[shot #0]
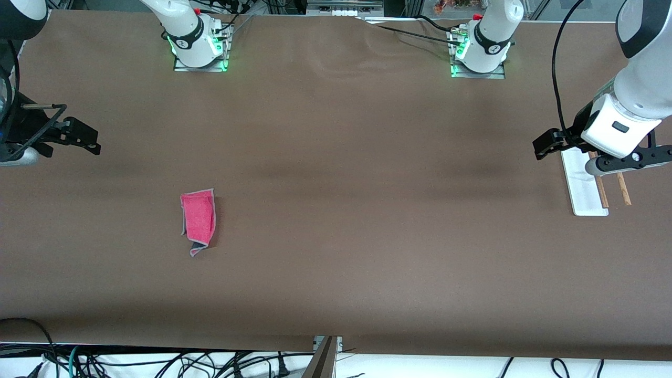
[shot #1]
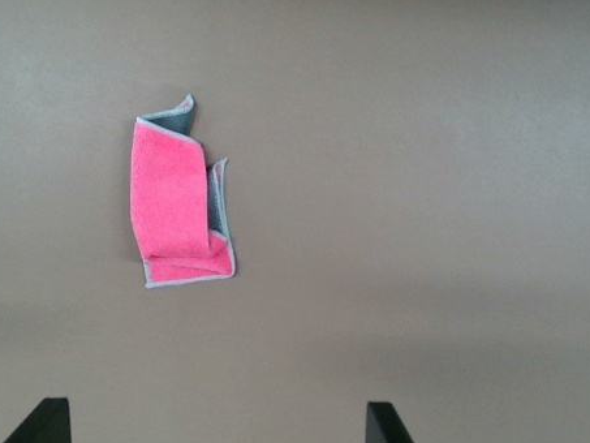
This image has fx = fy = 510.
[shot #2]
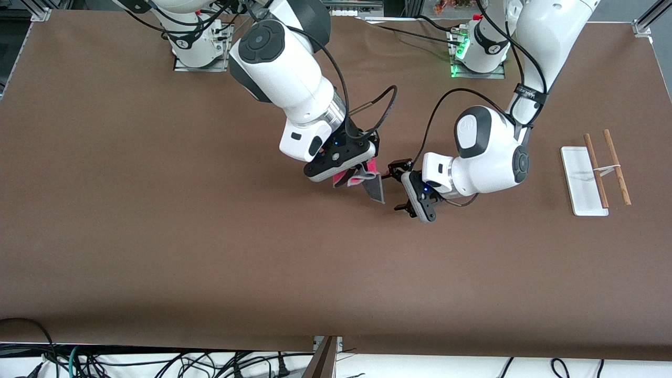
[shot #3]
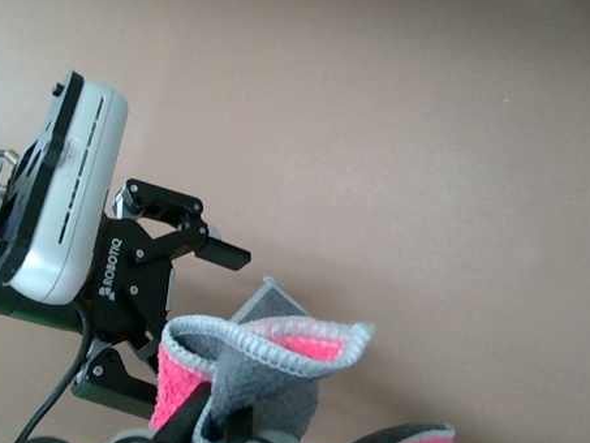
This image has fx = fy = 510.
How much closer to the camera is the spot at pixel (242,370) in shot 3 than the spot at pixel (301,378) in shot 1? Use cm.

45.9 cm

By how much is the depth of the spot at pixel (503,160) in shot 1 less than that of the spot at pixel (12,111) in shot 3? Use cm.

11.5 cm

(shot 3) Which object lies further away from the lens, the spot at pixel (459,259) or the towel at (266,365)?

the spot at pixel (459,259)

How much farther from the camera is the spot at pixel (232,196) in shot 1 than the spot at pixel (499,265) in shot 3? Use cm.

9.2 cm

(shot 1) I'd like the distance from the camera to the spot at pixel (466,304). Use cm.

60.0 cm

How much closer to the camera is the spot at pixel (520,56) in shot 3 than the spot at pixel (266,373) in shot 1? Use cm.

9.3 cm

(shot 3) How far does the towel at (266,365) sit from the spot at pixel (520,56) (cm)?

46.8 cm

